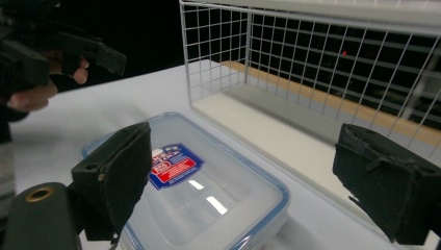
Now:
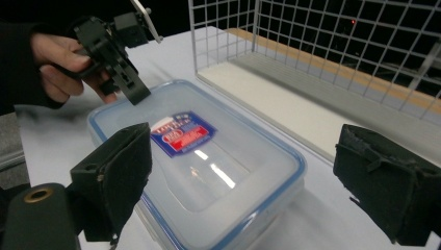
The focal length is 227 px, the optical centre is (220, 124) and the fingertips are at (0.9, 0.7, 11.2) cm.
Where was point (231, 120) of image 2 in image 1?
[219, 151]
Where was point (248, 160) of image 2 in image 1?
[235, 190]
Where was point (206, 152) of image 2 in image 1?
[194, 183]
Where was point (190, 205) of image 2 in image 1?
[174, 238]
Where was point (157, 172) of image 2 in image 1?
[143, 204]
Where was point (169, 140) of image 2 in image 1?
[157, 171]
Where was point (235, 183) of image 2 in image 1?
[222, 213]
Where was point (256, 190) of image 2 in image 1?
[242, 220]
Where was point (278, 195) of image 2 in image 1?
[263, 225]
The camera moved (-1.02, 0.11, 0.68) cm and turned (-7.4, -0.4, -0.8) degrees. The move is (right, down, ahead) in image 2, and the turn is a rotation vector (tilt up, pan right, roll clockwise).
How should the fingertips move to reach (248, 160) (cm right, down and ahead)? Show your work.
In image 1: (235, 190)
Lens distortion: small
Corrected for the turn = (235, 190) rotated by (7.4, 0.4, 0.8) degrees = (235, 159)
Disparity in x = 235 − 248 = -13 px
Pixels from centre = 235 − 220 = 15 px
Depth = (focal length × move right − pixels from centre × move ahead) ÷ disparity = (227 × (-1.02) − 15 × 0.68) ÷ (-13) = (-231.54 − 10.2) ÷ (-13) = -241.74 ÷ (-13) = 18.6 cm
Right of the camera = (x − centre x) × depth ÷ focal length = (248 − 220) × 18.6 ÷ 227 = 2.3 cm
Down from the camera = (y − centre y) × depth ÷ focal length = (160 − 124) × 18.6 ÷ 227 = 2.9 cm
Offset = (right, down, depth) − fingertips = (2.3, 2.9, 18.6) − (0.9, 0.7, 11.2) = (1.4, 2.2, 7.4) cm
Would closing now pinch that exact spot? no
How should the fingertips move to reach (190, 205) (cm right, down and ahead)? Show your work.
In image 1: (174, 238)
Lens distortion: small, but there's too little parallax to triangulate reliably
Depth ≈ 15.1 cm
Right of the camera = (x − centre x) × depth ÷ focal length = (190 − 220) × 15.1 ÷ 227 = -2.0 cm
Down from the camera = (y − centre y) × depth ÷ focal length = (205 − 124) × 15.1 ÷ 227 = 5.4 cm
Offset = (right, down, depth) − fingertips = (-2.0, 5.4, 15.1) − (0.9, 0.7, 11.2) = (-2.9, 4.7, 3.9) cm
Would closing now pinch that exact spot? no
